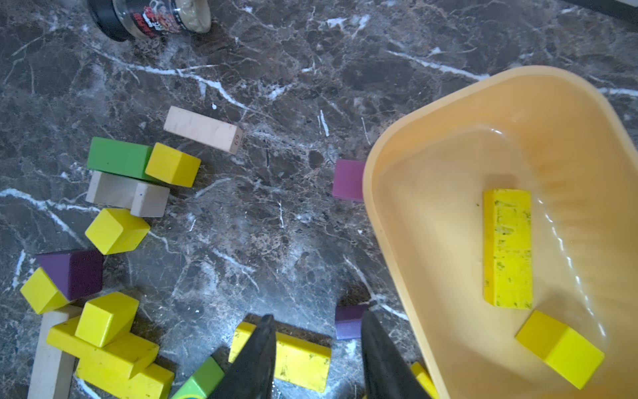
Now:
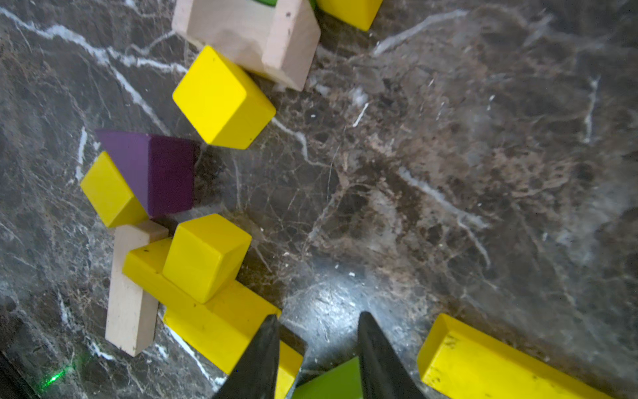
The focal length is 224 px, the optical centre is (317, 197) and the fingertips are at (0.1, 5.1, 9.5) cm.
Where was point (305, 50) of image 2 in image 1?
[159, 200]
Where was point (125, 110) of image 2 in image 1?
[56, 236]
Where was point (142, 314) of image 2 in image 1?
[59, 374]
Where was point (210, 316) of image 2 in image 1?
[105, 354]
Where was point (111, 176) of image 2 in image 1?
[42, 280]
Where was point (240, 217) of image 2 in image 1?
[132, 290]
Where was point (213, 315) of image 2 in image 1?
[107, 353]
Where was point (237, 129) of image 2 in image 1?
[123, 243]
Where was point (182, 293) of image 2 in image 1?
[88, 344]
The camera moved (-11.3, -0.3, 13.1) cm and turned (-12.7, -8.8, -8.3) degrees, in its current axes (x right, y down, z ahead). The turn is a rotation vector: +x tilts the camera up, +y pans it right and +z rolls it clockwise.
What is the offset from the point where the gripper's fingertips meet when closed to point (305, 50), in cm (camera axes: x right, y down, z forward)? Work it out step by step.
Match in image 1: (159, 200)
Lens distortion: small
Without the rotation = (159, 200) rotated by (12.7, 8.8, 8.3) degrees = (206, 132)
Shift in x = 206 − 305 = -99 px
Pixels from centre = 206 − 317 = -111 px
Depth = (focal length × move right − pixels from centre × move ahead) / shift = (224 × (-11.3) − (-111) × 13.1) / (-99) = (-2531.2 − (-1454.1)) / (-99) = -1077.1 / (-99) = 10.9 cm
Right of the camera ≈ -0.6 cm
Down from the camera ≈ -6.7 cm
From the fingertips = (right, down, depth) − fingertips = (-0.6, -6.7, 10.9) − (0.1, 5.1, 9.5) = (-0.7, -11.8, 1.4) cm
Between the fingers? no
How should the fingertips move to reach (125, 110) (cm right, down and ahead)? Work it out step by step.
Match in image 1: (56, 236)
Lens distortion: small, but non-square pixels can throw off triangulation
Depth ≈ 15.4 cm
Right of the camera ≈ -13.3 cm
Down from the camera ≈ -5.6 cm
From the fingertips = (right, down, depth) − fingertips = (-13.3, -5.6, 15.4) − (0.1, 5.1, 9.5) = (-13.4, -10.7, 5.9) cm
Between the fingers? no
